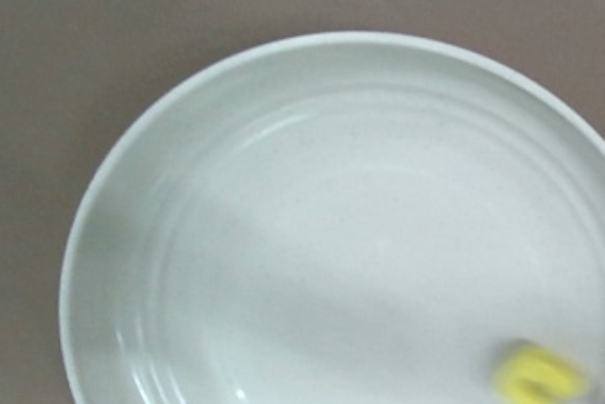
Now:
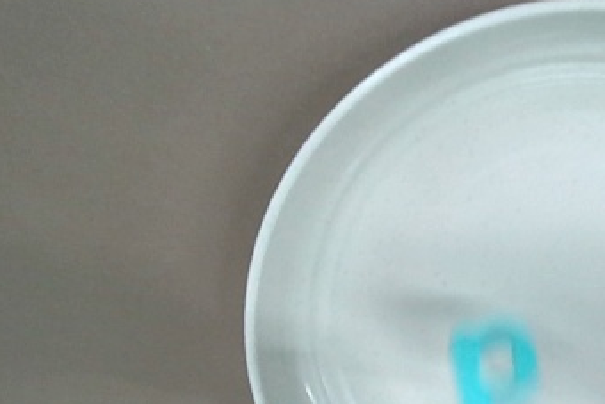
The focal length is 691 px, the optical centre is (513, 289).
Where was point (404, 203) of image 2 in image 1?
[238, 195]
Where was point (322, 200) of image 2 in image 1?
[156, 179]
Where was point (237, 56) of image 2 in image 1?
[106, 39]
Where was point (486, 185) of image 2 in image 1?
[316, 191]
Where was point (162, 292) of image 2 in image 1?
[11, 242]
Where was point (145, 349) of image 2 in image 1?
out of view
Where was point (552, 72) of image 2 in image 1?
[382, 98]
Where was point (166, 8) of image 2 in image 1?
out of view
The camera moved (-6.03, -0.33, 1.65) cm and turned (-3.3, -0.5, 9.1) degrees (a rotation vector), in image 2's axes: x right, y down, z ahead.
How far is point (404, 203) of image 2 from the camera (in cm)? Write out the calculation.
Match in image 1: (238, 195)
Lens distortion: small
Corrected for the turn = (238, 195) rotated by (3.3, 0.5, -9.1) degrees = (228, 199)
Shift in x = 228 - 404 = -176 px
Pixels from centre = 228 - 513 = -285 px
Depth = (focal length * move right - pixels from centre * move ahead) / shift = (691 * (-6.03) - (-285) * 1.65) / (-176) = (-4166.73 - (-470.25)) / (-176) = -3696.48 / (-176) = 21.0 cm
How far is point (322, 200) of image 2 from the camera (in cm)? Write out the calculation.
Match in image 1: (156, 179)
Lens distortion: small
Corrected for the turn = (156, 179) rotated by (3.3, 0.5, -9.1) degrees = (145, 196)
Shift in x = 145 - 322 = -177 px
Pixels from centre = 145 - 513 = -368 px
Depth = (focal length * move right - pixels from centre * move ahead) / shift = (691 * (-6.03) - (-368) * 1.65) / (-177) = (-4166.73 - (-607.2)) / (-177) = -3559.53 / (-177) = 20.1 cm
